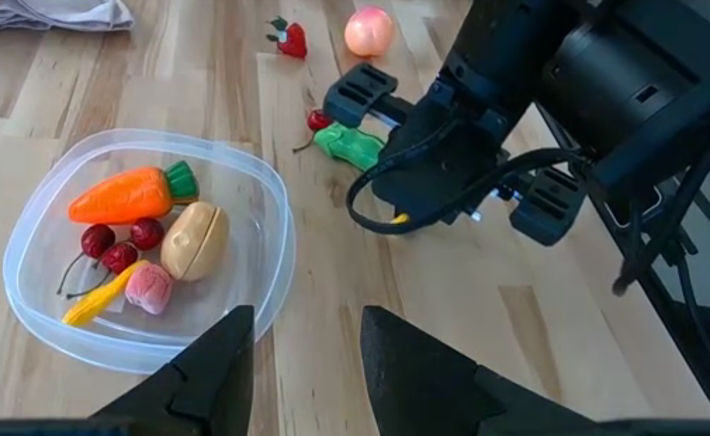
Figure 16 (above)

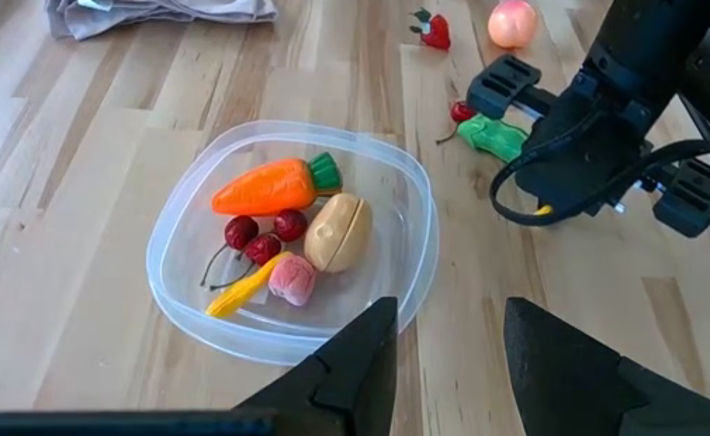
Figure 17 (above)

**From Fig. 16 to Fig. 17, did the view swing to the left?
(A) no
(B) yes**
(B)

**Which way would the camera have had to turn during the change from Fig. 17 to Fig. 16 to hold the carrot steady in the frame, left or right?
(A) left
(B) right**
(A)

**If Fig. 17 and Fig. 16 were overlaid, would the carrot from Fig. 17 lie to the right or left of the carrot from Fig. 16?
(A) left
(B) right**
(B)

